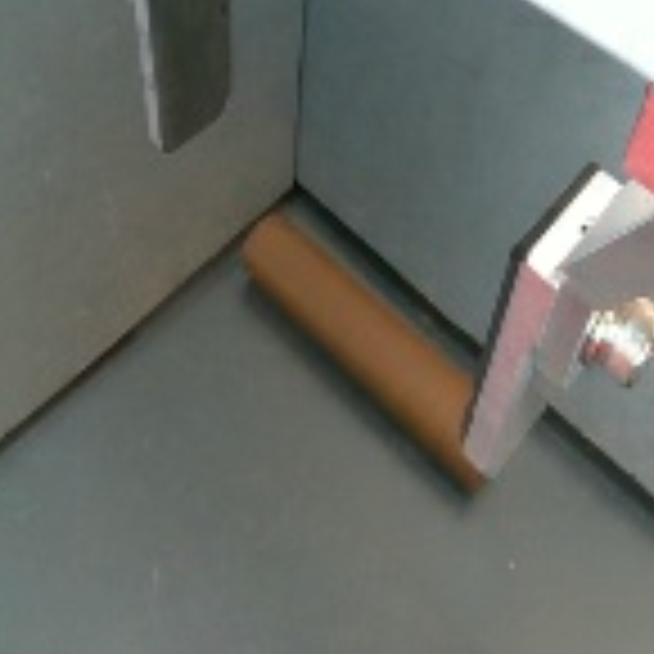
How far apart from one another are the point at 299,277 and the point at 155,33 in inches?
8.19

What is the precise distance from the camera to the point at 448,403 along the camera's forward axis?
0.32 meters

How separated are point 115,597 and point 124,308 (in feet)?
0.37

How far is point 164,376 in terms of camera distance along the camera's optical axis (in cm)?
35.2

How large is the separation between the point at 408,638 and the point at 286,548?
0.06 m

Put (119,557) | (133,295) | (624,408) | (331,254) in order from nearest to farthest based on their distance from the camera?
(119,557), (624,408), (133,295), (331,254)

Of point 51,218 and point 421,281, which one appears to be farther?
point 421,281

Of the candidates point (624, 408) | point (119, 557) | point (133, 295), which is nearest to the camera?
point (119, 557)

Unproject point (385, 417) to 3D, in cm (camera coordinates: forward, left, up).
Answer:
(34.7, -2.8, -3.3)

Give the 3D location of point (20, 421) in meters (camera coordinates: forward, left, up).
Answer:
(0.327, 0.147, -0.034)

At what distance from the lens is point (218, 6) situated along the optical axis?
0.17 meters

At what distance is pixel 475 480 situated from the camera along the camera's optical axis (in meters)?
0.32

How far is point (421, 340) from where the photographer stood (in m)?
0.34

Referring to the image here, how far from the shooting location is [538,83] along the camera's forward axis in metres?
0.36

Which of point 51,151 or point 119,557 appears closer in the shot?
point 119,557

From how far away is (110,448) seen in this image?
32.9 cm

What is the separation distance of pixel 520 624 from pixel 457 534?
0.04 meters

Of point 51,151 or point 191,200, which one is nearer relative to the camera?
point 51,151

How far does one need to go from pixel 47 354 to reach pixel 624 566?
0.28 metres

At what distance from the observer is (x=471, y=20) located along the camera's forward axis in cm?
37.7

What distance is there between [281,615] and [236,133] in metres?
0.20

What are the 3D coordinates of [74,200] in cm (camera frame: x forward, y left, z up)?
(34.0, 12.3, 4.6)

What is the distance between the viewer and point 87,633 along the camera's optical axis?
0.28m
